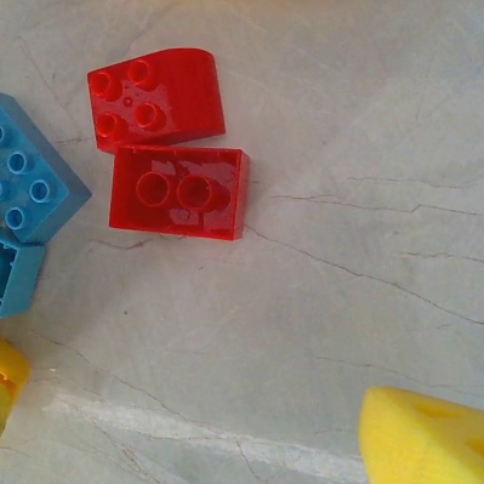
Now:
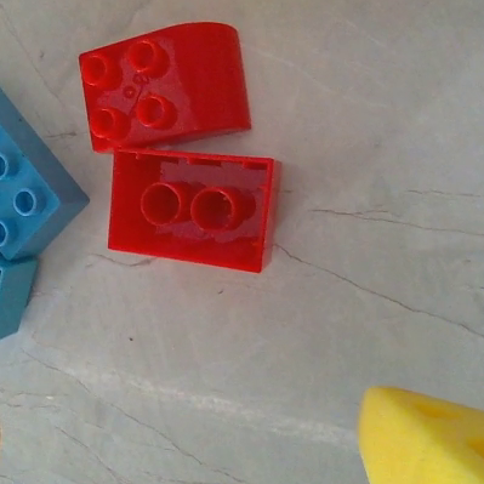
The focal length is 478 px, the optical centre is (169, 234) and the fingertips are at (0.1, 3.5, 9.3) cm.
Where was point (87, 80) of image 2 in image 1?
[94, 92]
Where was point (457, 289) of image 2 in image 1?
[390, 255]
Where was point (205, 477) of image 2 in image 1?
[189, 432]
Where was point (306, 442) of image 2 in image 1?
[275, 394]
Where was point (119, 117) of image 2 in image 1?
[119, 120]
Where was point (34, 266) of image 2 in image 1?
[43, 252]
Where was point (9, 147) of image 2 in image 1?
[27, 147]
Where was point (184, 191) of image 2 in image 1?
[172, 178]
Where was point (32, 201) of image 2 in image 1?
[45, 190]
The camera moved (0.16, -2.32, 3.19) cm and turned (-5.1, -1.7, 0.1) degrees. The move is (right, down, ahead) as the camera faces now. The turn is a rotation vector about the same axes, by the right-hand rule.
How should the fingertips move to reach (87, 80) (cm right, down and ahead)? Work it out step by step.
In image 1: (94, 92)
Lens distortion: small
With the camera's turn undone = (94, 92) rotated by (5.1, 1.7, -0.1) degrees = (106, 45)
Shift in y = 45 - 80 = -35 px
Pixels from centre = 45 - 234 = -189 px
Depth = (focal length * move down - pixels from centre * move ahead) / shift = (478 * (-2.32) - (-189) * 3.19) / (-35) = (-1108.96 - (-602.91)) / (-35) = -506.05 / (-35) = 14.5 cm
Right of the camera = (x - centre x) * depth / focal length = (87 - 169) * 14.5 / 478 = -2.5 cm
Down from the camera = (y - centre y) * depth / focal length = (80 - 234) * 14.5 / 478 = -4.7 cm
Offset = (right, down, depth) - fingertips = (-2.5, -4.7, 14.5) - (0.1, 3.5, 9.3) = (-2.6, -8.2, 5.2) cm
Between the fingers? no
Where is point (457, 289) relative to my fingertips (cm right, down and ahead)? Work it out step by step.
In image 1: (390, 255)
Lens distortion: small
With the camera's turn undone = (390, 255) rotated by (5.1, 1.7, -0.1) degrees = (407, 212)
Shift in y = 212 - 289 = -77 px
Pixels from centre = 212 - 234 = -22 px
Depth = (focal length * move down - pixels from centre * move ahead) / shift = (478 * (-2.32) - (-22) * 3.19) / (-77) = (-1108.96 - (-70.18)) / (-77) = -1038.78 / (-77) = 13.5 cm
Right of the camera = (x - centre x) * depth / focal length = (457 - 169) * 13.5 / 478 = 8.1 cm
Down from the camera = (y - centre y) * depth / focal length = (289 - 234) * 13.5 / 478 = 1.6 cm
Offset = (right, down, depth) - fingertips = (8.1, 1.6, 13.5) - (0.1, 3.5, 9.3) = (8.0, -1.9, 4.2) cm
Between the fingers? no
